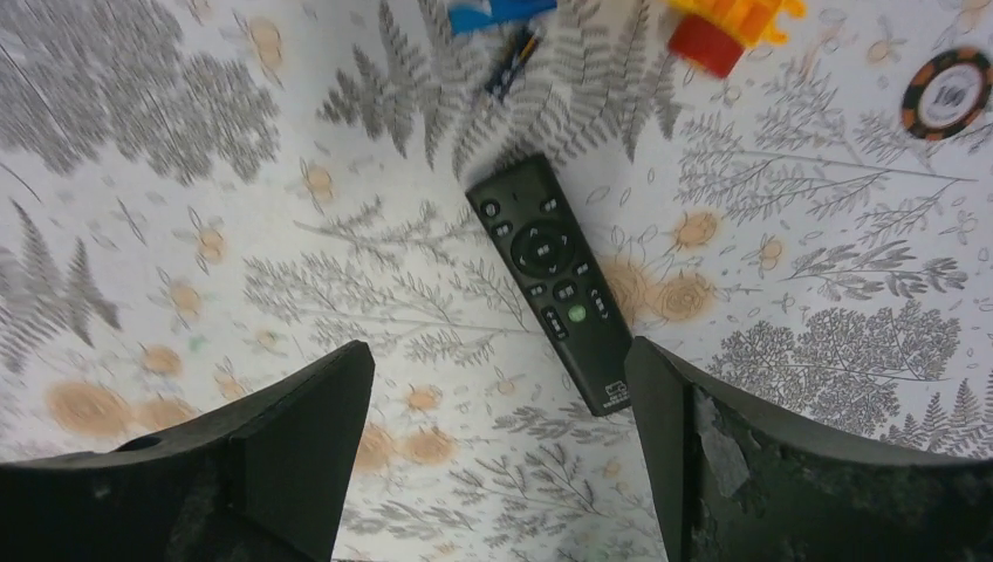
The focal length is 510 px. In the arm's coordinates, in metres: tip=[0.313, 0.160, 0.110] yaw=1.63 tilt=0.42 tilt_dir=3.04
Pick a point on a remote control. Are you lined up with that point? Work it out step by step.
Remote control: at (519, 201)
Where the gripper would land: (485, 234)
Gap right in the image ≈ 0.015 m
Gap up in the image ≈ 0.015 m
Image right, in the arm's axes = (cos(yaw), sin(yaw)) = (cos(1.63), sin(1.63)) = (-0.059, 0.998)
Image up, in the arm's axes = (-sin(yaw), cos(yaw)) = (-0.998, -0.059)
Move = gap right × image right + gap up × image up = 0.015 × (-0.059, 0.998) + 0.015 × (-0.998, -0.059) = (-0.016, 0.014) m
New position = tip + move = (0.313, 0.160) + (-0.016, 0.014) = (0.297, 0.174) m
Distance to move = √((-0.016)² + 0.014²) = 0.021 m
Lined up (within 0.02 m)? 0.021 ≥ 0.02, so no
